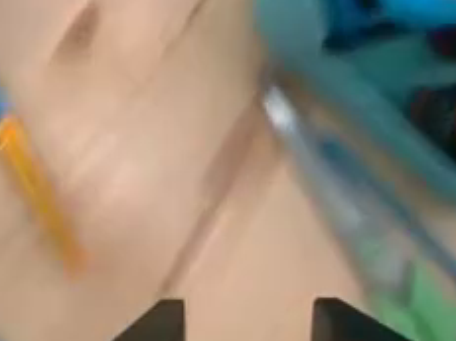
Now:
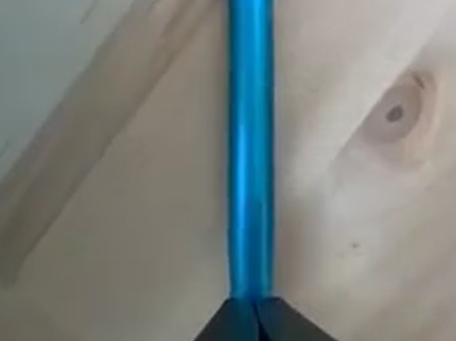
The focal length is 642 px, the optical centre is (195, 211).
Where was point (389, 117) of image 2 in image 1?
[80, 28]
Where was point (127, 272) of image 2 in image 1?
out of view
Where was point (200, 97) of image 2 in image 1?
out of view
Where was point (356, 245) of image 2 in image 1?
[71, 100]
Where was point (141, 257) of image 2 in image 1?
out of view
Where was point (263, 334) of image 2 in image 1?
on the gripper
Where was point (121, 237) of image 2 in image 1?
out of view
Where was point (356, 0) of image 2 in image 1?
out of view
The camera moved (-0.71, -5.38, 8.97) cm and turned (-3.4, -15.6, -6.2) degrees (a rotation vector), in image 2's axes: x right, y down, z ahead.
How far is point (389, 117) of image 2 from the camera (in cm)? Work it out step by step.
Same point in image 1: (80, 28)
Lens distortion: small
Corrected for the turn = (80, 28) rotated by (3.4, 15.6, 6.2) degrees = (278, -15)
Parallax in y = -15 - 117 = -132 px
Pixels from centre = -15 - 211 = -226 px
Depth = (focal length * move down - pixels from centre * move ahead) / parallax = (642 * (-5.38) - (-226) * 8.97) / (-132) = (-3453.96 - (-2027.22)) / (-132) = -1426.74 / (-132) = 10.8 cm
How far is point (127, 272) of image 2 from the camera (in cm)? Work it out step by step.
Same point in image 1: out of view, so can't triangulate
Estimated depth ≈ 11.0 cm
